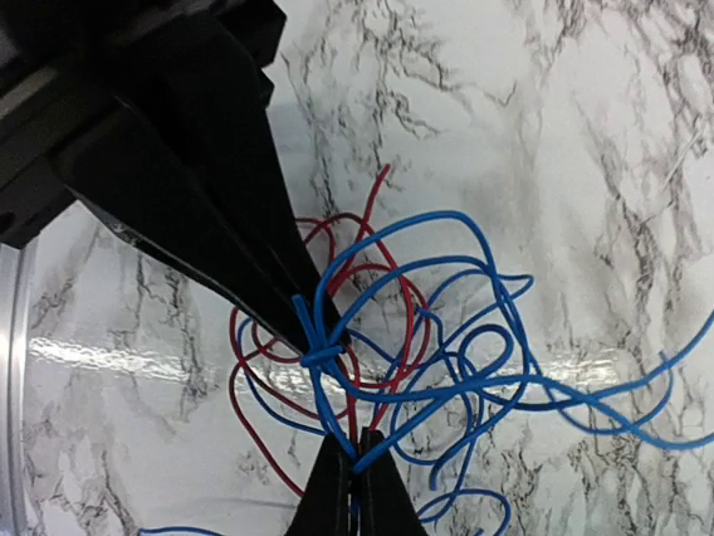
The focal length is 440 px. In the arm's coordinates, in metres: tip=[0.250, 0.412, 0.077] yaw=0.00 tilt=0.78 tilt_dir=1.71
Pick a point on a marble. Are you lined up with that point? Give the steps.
Marble: pixel (554, 86)
Spot straight below the gripper: (377, 420)
Gap right in the picture ≈ 0.091 m
Gap up in the picture ≈ 0.143 m
Picture right, in the arm's axes = (cos(yaw), sin(yaw)) = (cos(0.00), sin(0.00)) = (1.000, 0.000)
Picture up, in the arm's axes = (-sin(yaw), cos(yaw)) = (0.000, 1.000)
Move = gap right × picture right + gap up × picture up = 0.091 × (1.000, 0.000) + 0.143 × (0.000, 1.000) = (0.091, 0.143) m
Target = tip + move = (0.250, 0.412) + (0.091, 0.143) = (0.341, 0.555) m
Distance to move = √(0.091² + 0.143²) = 0.169 m
Lined up (within 0.02 m)? 0.169 ≥ 0.02, so no
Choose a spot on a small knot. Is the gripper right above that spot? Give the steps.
Small knot: pixel (312, 359)
Spot straight below the gripper: (377, 420)
Gap right in the picture ≈ -0.010 m
Gap up in the picture ≈ 0.023 m
Picture right, in the arm's axes = (cos(yaw), sin(yaw)) = (cos(0.00), sin(0.00)) = (1.000, 0.000)
Picture up, in the arm's axes = (-sin(yaw), cos(yaw)) = (0.000, 1.000)
Move = gap right × picture right + gap up × picture up = -0.010 × (1.000, 0.000) + 0.023 × (0.000, 1.000) = (-0.010, 0.023) m
Target = tip + move = (0.250, 0.412) + (-0.010, 0.023) = (0.240, 0.435) m
Distance to move = √((-0.010)² + 0.023²) = 0.025 m
Lined up (within 0.02 m)? 0.025 ≥ 0.02, so no
